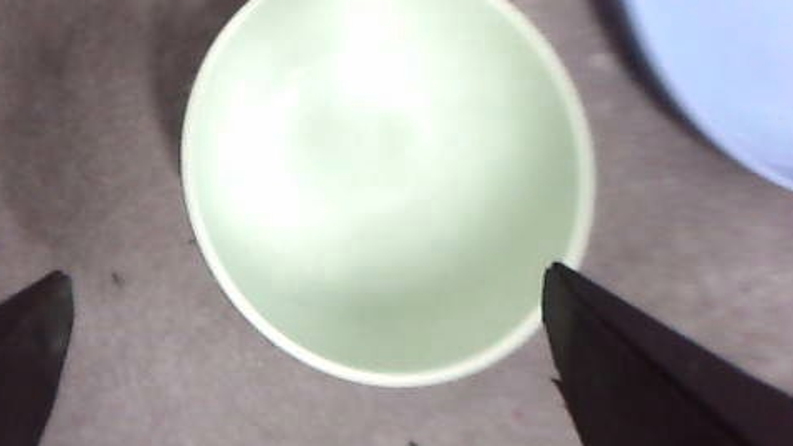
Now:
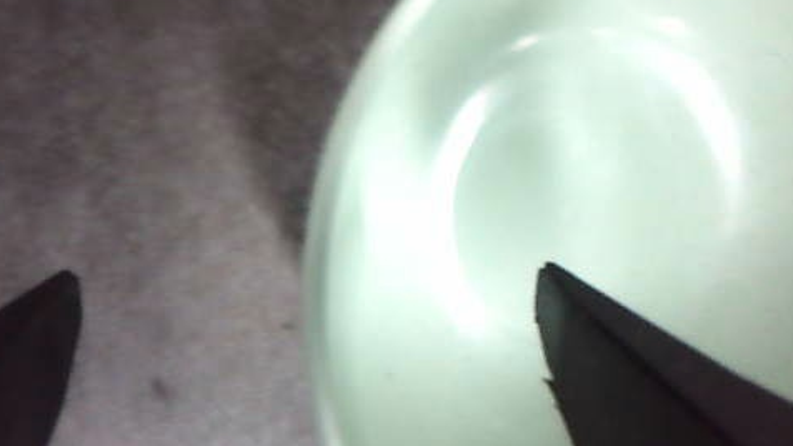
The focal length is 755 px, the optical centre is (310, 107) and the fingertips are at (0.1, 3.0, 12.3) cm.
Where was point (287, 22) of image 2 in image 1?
[185, 71]
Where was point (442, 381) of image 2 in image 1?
[273, 253]
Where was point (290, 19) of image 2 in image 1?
[187, 69]
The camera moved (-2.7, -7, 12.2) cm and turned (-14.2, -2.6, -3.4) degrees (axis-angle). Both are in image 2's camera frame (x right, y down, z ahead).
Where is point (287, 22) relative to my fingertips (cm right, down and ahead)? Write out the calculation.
Match in image 1: (185, 71)
Lens distortion: small
Corrected for the turn = (185, 71) rotated by (14.2, 2.6, 3.4) degrees = (223, -129)
Disparity in y = -129 − 22 = -151 px
Pixels from centre = -129 − 107 = -236 px
Depth = (focal length × move down − pixels from centre × move ahead) ÷ disparity = (755 × (-7) − (-236) × 12.2) ÷ (-151) = (-5285 − (-2879.2)) ÷ (-151) = -2405.8 ÷ (-151) = 15.9 cm
Right of the camera = (x − centre x) × depth ÷ focal length = (287 − 310) × 15.9 ÷ 755 = -0.5 cm
Down from the camera = (y − centre y) × depth ÷ focal length = (22 − 107) × 15.9 ÷ 755 = -1.8 cm
Offset = (right, down, depth) − fingertips = (-0.5, -1.8, 15.9) − (0.1, 3.0, 12.3) = (-0.6, -4.8, 3.6) cm
Would closing now pinch that exact spot? no
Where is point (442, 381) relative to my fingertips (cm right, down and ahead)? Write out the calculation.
Match in image 1: (273, 253)
Lens distortion: small
Corrected for the turn = (273, 253) rotated by (14.2, 2.6, 3.4) degrees = (305, 63)
Disparity in y = 63 − 381 = -318 px
Pixels from centre = 63 − 107 = -44 px
Depth = (focal length × move down − pixels from centre × move ahead) ÷ disparity = (755 × (-7) − (-44) × 12.2) ÷ (-318) = (-5285 − (-536.8)) ÷ (-318) = -4748.2 ÷ (-318) = 14.9 cm
Right of the camera = (x − centre x) × depth ÷ focal length = (442 − 310) × 14.9 ÷ 755 = 2.6 cm
Down from the camera = (y − centre y) × depth ÷ focal length = (381 − 107) × 14.9 ÷ 755 = 5.4 cm
Offset = (right, down, depth) − fingertips = (2.6, 5.4, 14.9) − (0.1, 3.0, 12.3) = (2.5, 2.4, 2.6) cm
Would closing now pinch that exact spot? no
